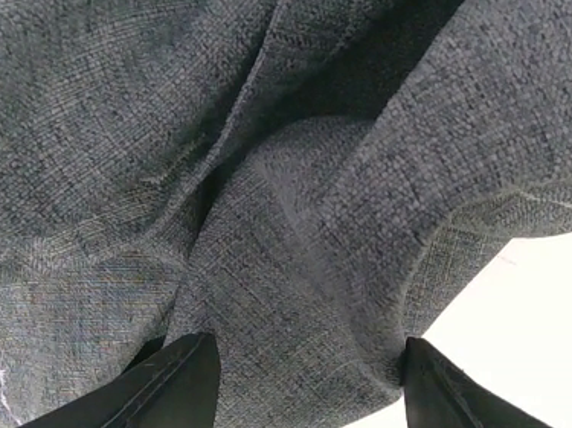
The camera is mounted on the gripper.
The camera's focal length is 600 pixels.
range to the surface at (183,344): 13.3 centimetres.
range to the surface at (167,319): 18.5 centimetres.
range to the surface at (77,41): 12.7 centimetres.
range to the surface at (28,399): 20.3 centimetres.
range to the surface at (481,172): 11.2 centimetres.
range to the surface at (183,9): 13.3 centimetres.
